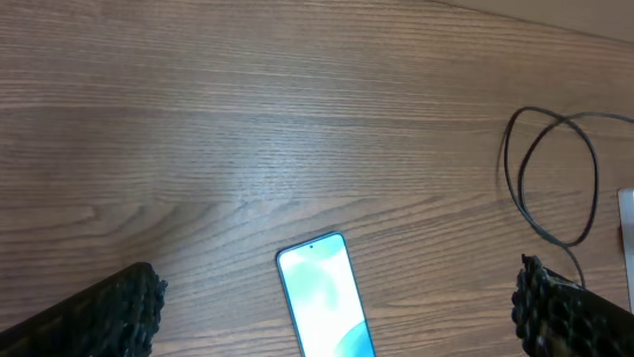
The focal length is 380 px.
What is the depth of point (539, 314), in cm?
8.7
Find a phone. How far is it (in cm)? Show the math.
Position in the image: (313, 263)
Opposite edges: (290, 311), (357, 293)
Size in the image = √((357 − 290)² + (311 − 293)²) = 69 px
Physical size ≈ 7.3 cm
Depth = focal length × physical size ÷ size in the image = 380 × 7.3 ÷ 69 = 40.2 cm
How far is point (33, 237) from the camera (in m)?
0.310
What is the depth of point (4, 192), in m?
0.306
